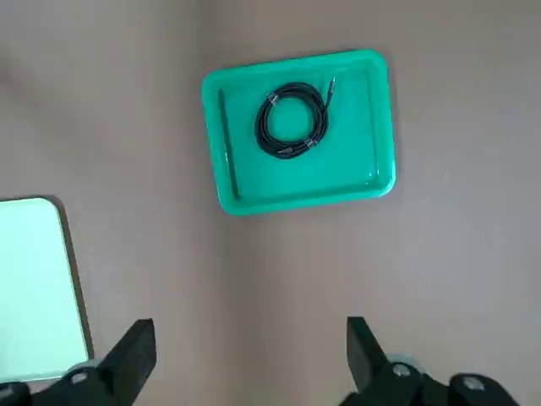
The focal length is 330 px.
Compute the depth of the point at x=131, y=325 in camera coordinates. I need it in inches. 26.7 inches.
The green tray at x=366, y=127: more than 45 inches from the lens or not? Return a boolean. False
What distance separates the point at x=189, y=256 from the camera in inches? 25.8 inches.
